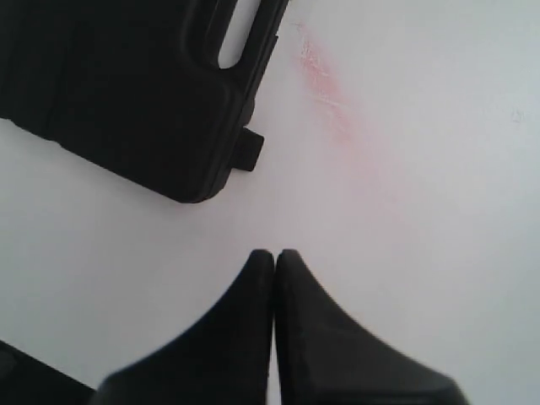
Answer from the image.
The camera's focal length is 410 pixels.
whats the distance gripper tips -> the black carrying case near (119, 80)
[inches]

The black carrying case near (119, 80) is located 8 inches from the end effector's fingertips.

